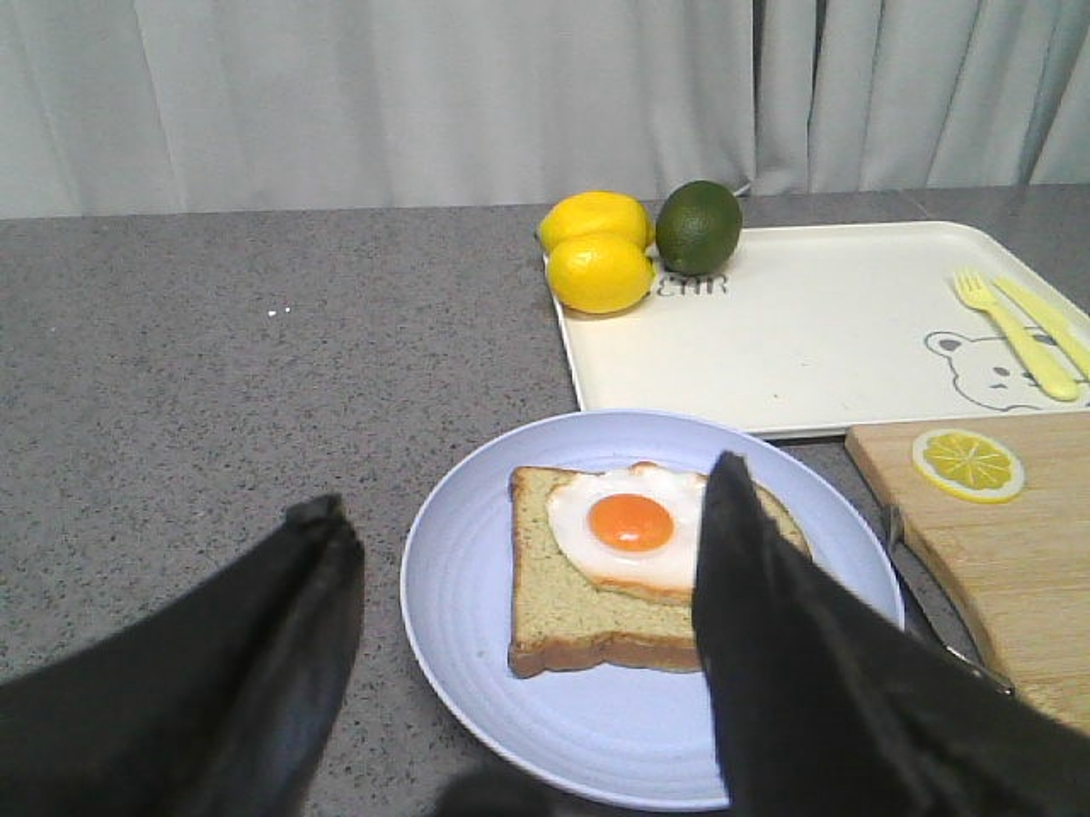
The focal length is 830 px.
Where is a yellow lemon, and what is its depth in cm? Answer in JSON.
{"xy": [600, 273], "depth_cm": 58.3}
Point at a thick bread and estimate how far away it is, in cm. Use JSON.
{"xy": [569, 625], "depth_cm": 36.3}
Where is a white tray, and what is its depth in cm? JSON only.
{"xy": [826, 331], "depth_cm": 60.1}
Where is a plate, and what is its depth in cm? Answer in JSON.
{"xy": [619, 736], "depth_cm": 34.7}
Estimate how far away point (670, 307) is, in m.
0.63
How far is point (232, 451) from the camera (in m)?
0.49
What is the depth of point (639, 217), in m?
0.64
